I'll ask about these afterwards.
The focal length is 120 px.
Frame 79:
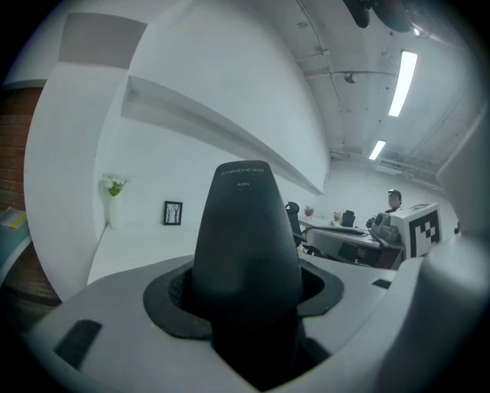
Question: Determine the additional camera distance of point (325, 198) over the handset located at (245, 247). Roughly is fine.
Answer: Roughly 3.7 m.

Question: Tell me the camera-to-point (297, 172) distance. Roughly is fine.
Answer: Roughly 1.7 m.

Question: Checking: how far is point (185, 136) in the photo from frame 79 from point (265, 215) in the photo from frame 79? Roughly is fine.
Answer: Roughly 0.8 m.

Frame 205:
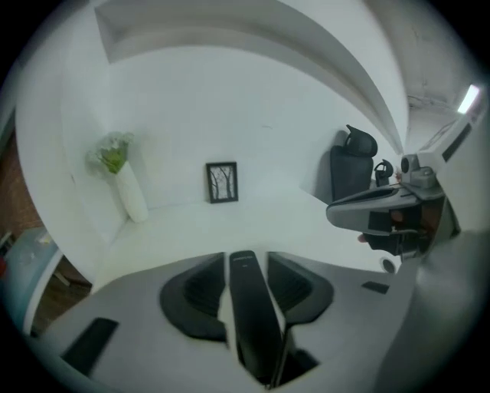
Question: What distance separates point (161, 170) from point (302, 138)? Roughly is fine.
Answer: Roughly 0.6 m.

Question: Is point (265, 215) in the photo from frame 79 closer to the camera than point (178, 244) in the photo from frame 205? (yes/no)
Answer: Yes.

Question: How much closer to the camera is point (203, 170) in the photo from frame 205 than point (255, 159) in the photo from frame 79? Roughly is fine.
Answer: 0.7 m.

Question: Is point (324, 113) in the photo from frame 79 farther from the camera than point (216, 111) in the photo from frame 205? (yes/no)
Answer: Yes.

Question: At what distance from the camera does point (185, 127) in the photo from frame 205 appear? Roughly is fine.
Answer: Roughly 0.3 m.

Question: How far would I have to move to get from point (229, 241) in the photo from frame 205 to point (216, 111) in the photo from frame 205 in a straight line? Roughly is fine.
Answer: Roughly 0.4 m.

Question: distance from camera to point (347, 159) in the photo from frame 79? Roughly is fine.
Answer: Roughly 3.4 m.

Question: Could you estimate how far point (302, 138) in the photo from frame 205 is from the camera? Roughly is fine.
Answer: Roughly 0.5 m.

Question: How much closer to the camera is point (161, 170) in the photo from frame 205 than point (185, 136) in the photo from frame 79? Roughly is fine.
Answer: 0.3 m.

